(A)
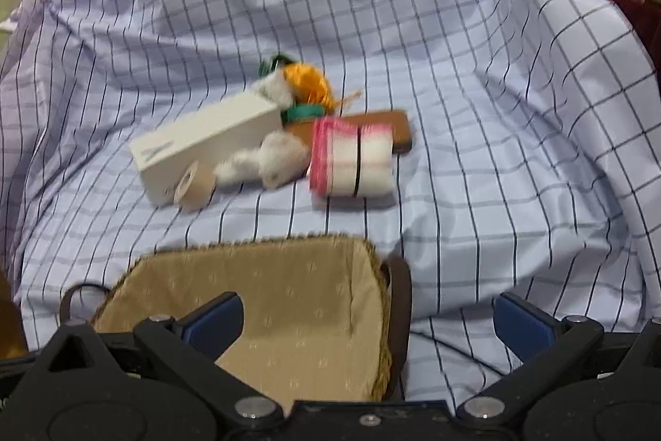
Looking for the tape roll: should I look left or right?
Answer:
Left
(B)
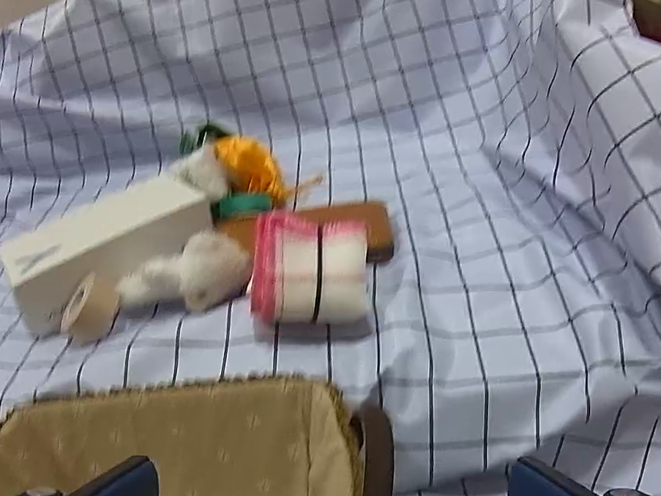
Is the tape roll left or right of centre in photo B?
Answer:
Left
